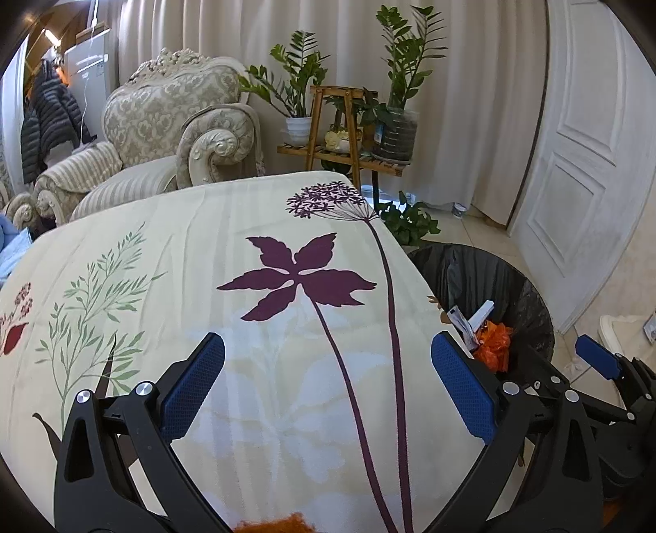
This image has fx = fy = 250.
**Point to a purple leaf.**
<333, 285>

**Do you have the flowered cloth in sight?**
Yes.

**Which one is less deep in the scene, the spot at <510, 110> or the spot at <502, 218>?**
Going with the spot at <510, 110>.

